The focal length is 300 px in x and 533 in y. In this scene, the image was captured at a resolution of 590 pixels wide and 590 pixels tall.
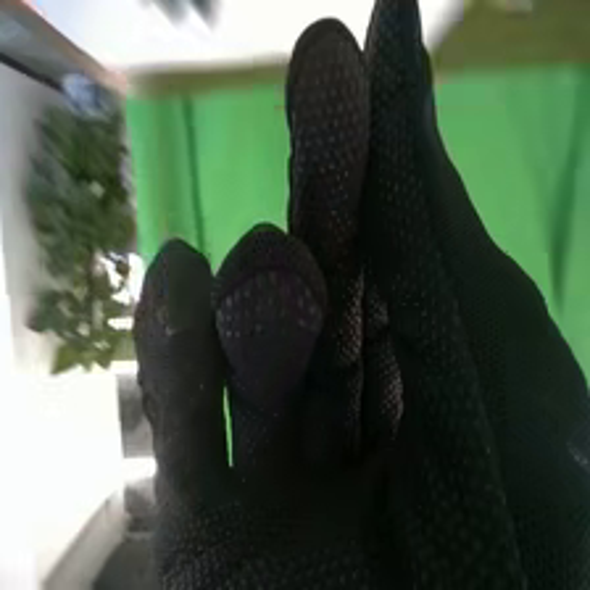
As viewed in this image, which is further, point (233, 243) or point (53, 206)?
point (53, 206)

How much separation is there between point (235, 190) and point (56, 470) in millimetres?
2667

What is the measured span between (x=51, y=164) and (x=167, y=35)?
2.920 meters

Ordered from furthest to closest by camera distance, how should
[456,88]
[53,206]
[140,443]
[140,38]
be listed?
[140,443] → [53,206] → [456,88] → [140,38]

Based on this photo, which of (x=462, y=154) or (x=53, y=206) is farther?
(x=53, y=206)

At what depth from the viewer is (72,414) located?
9.067ft

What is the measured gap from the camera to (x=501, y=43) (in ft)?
0.893

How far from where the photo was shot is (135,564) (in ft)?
10.115

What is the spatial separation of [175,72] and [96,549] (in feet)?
12.273

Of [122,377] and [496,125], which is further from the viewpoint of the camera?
[122,377]

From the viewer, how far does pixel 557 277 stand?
1.062 meters

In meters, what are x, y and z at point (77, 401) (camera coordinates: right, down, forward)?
(-2.099, 0.581, 2.810)

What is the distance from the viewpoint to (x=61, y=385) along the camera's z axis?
2.655 m

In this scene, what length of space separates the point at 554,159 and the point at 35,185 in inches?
131.05

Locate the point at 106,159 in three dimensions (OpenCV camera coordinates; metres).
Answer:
(-1.651, -0.650, 2.548)

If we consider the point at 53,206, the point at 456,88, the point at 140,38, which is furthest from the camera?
the point at 53,206

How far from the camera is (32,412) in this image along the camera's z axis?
243.6 cm

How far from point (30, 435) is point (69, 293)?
0.705m

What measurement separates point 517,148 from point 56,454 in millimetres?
3506

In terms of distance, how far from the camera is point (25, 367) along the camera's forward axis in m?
2.366

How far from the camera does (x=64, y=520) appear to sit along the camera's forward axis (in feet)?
8.963

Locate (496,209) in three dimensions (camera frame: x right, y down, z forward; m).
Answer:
(0.709, -0.169, 1.054)

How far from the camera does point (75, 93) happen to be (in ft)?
7.953
